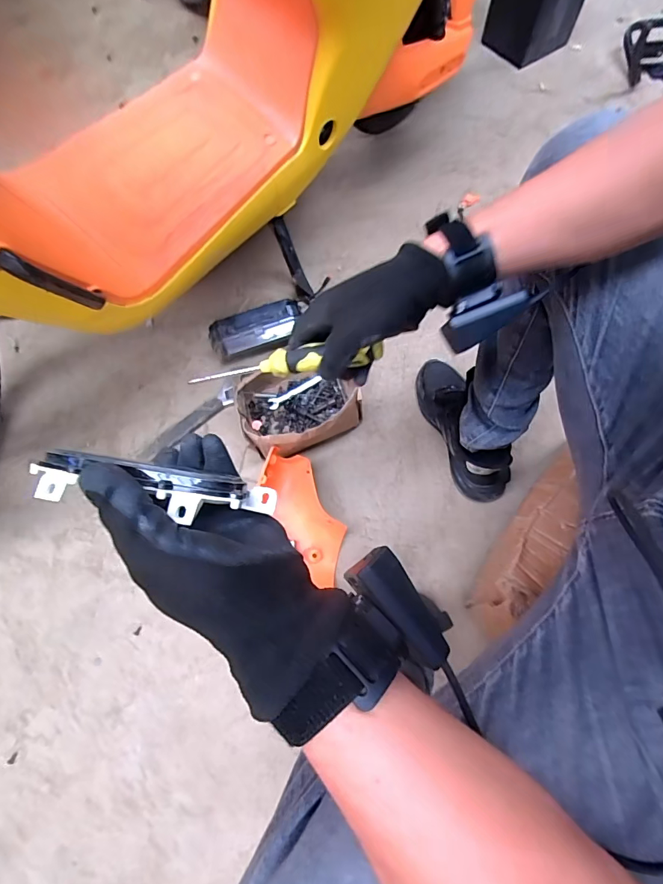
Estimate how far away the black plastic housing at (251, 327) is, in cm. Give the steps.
Edges: (209, 339), (304, 307)
Physical size ≈ 19.6 cm
Size in the image = √((304 - 209)² + (339 - 307)²) = 100 px
Focal length ≈ 410 px
Depth = focal length · physical size / size in the image = 410 · 19.6 / 100 = 80.4 cm
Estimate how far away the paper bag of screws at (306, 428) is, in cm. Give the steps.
Edges: (238, 416), (362, 416)
Physical size ≈ 22.2 cm
Size in the image = 362 - 238 = 124 px
Depth = focal length · physical size / size in the image = 410 · 22.2 / 124 = 73.4 cm
